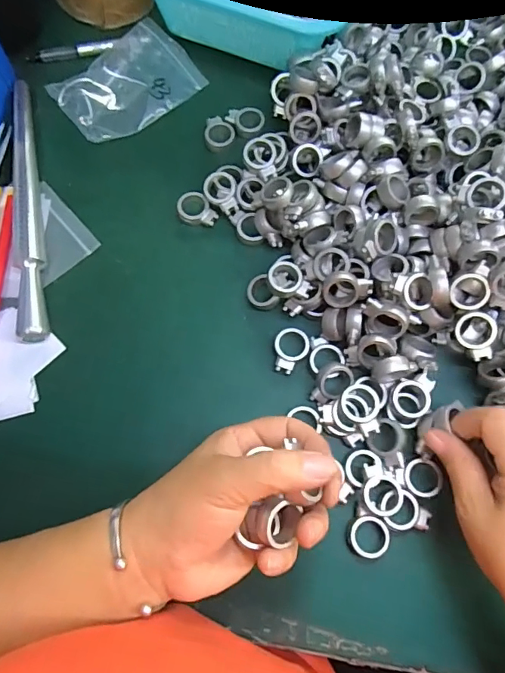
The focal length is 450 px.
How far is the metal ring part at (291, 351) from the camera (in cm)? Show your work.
Edges: (289, 327), (289, 375)
Actual size ≈ 3.5 cm
Size in pixels = 375 - 327 = 48 px
Depth = focal length × actual size / size in pixels = 450 × 3.5 / 48 = 32.8 cm
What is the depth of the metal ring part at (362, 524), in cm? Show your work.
Edges: (368, 514), (368, 560)
Actual size ≈ 3.0 cm
Size in pixels = 560 - 514 = 46 px
Depth = focal length × actual size / size in pixels = 450 × 3.0 / 46 = 29.3 cm
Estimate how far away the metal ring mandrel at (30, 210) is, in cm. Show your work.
Edges: (23, 81), (33, 343)
Actual size ≈ 20.8 cm
Size in pixels = √((33 - 23)² + (343 - 81)²) = 262 px
Depth = focal length × actual size / size in pixels = 450 × 20.8 / 262 = 35.7 cm
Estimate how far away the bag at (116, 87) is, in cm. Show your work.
Edges: (72, 123), (183, 48)
Actual size ≈ 11.9 cm
Size in pixels = √((183 - 72)² + (123 - 48)²) = 134 px
Depth = focal length × actual size / size in pixels = 450 × 11.9 / 134 = 40.0 cm
